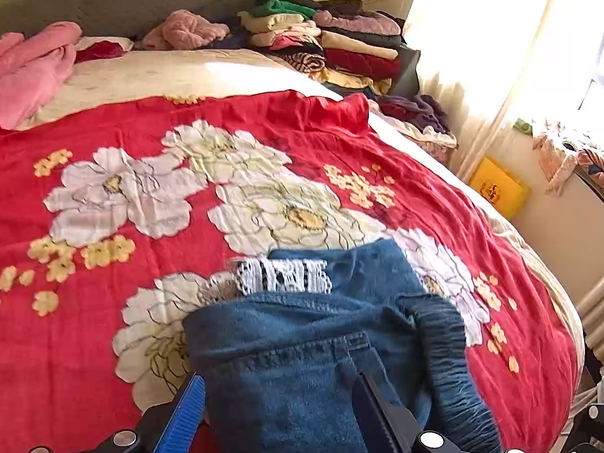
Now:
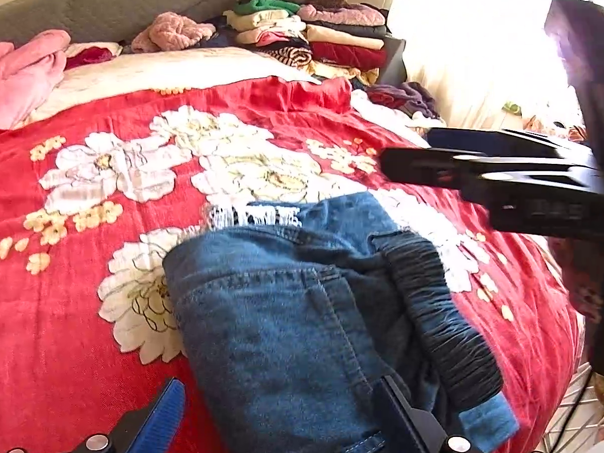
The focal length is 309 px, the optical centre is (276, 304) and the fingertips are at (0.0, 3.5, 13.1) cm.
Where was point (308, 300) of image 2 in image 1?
[337, 375]
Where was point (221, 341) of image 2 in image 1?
[250, 429]
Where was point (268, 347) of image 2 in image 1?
[298, 434]
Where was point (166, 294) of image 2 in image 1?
[186, 355]
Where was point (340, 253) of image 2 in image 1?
[370, 318]
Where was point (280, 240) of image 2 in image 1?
[311, 311]
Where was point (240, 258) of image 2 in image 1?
[269, 330]
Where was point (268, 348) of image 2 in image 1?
[298, 435]
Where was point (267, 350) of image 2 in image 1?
[298, 437]
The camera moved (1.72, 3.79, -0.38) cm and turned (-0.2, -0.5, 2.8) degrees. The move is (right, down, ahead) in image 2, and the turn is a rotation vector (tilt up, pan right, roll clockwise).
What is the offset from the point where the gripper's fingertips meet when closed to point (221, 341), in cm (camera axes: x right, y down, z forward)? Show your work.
Match in image 1: (250, 429)
Lens distortion: small
Corrected for the turn = (250, 429) rotated by (0.2, 0.5, -2.8) degrees = (259, 429)
Disparity in y = 429 - 341 = 88 px
Pixels from centre = 429 - 304 = 125 px
Depth = (focal length × move down - pixels from centre × move ahead) / disparity = (309 × 3.79 - 125 × (-0.38)) / 88 = (1171.11 - (-47.5)) / 88 = 1218.61 / 88 = 13.8 cm
Right of the camera = (x - centre x) × depth / focal length = (221 - 276) × 13.8 / 309 = -2.5 cm
Down from the camera = (y - centre y) × depth / focal length = (341 - 304) × 13.8 / 309 = 1.7 cm
From the fingertips = (right, down, depth) - fingertips = (-2.5, 1.7, 13.8) - (0.0, 3.5, 13.1) = (-2.5, -1.8, 0.7) cm
Between the fingers? maybe
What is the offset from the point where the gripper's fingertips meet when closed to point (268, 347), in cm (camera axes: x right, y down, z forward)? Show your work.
Match in image 1: (298, 434)
Lens distortion: too large to triangulate
Depth ≈ 13.1 cm
Right of the camera = (x - centre x) × depth / focal length = (268 - 276) × 13.1 / 309 = -0.3 cm
Down from the camera = (y - centre y) × depth / focal length = (347 - 304) × 13.1 / 309 = 1.8 cm
From the fingertips = (right, down, depth) - fingertips = (-0.3, 1.8, 13.1) - (0.0, 3.5, 13.1) = (-0.3, -1.7, 0.0) cm
Between the fingers? maybe
